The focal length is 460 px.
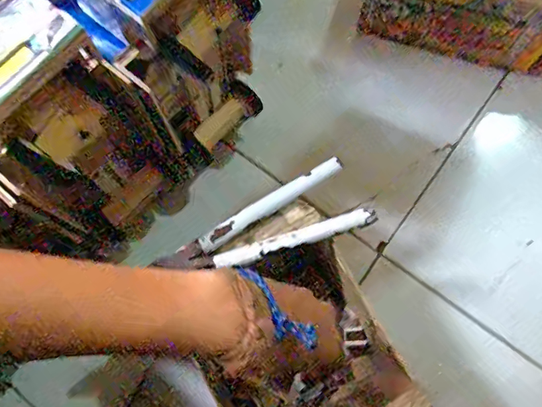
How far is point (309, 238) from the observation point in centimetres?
40.7

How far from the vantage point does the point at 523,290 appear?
1.886 ft

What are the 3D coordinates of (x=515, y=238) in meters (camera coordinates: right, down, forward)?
(0.319, 0.046, 0.597)

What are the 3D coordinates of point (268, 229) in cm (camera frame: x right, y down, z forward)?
(-0.2, 2.3, 41.9)

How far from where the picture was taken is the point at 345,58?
0.658 metres

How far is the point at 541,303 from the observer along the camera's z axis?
573 mm

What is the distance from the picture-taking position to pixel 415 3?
595mm

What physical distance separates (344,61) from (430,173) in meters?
0.201

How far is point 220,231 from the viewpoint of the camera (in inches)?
16.18

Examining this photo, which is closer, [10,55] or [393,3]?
[10,55]

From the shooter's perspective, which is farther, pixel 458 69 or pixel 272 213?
pixel 458 69

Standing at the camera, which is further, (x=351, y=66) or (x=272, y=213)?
(x=351, y=66)

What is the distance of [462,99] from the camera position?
63.5 cm

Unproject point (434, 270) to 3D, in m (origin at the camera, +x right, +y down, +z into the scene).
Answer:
(0.212, 0.087, 0.594)

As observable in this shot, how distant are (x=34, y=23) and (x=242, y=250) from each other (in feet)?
0.758

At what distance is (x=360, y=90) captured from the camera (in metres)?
0.651

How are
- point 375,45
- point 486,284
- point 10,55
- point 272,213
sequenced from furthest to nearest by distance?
point 375,45, point 486,284, point 272,213, point 10,55

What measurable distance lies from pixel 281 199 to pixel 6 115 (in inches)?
9.00

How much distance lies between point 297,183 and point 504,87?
404mm

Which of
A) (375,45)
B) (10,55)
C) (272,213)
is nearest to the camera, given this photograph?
(10,55)

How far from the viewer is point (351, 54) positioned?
65.5cm

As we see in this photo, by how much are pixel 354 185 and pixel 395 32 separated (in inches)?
8.53

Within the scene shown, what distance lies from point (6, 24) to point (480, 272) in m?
0.565
